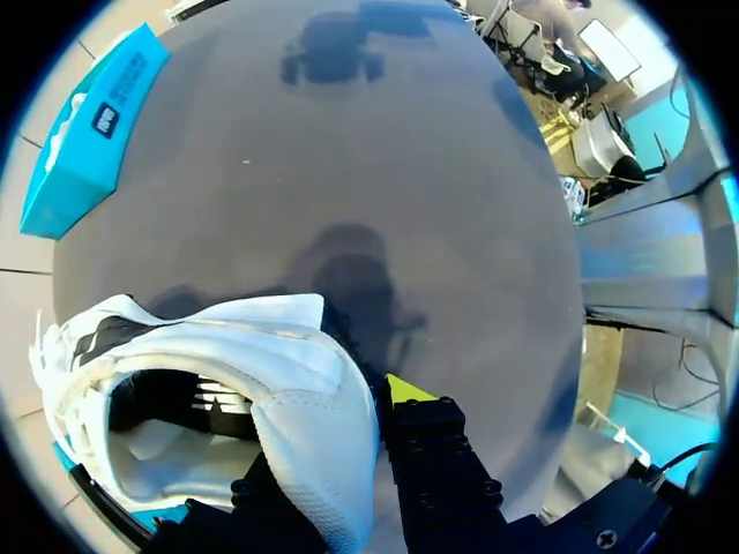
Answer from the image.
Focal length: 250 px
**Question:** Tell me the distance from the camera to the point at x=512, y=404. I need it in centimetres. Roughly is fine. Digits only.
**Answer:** 23

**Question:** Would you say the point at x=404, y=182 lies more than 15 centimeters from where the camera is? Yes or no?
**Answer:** Yes

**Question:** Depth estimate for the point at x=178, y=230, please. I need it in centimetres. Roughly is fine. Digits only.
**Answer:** 20

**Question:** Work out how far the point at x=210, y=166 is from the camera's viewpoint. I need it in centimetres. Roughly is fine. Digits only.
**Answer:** 21

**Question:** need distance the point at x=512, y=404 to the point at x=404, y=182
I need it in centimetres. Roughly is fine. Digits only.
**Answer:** 28

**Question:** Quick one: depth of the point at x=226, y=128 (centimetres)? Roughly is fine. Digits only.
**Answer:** 21

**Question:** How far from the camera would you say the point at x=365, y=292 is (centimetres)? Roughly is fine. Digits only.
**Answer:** 22

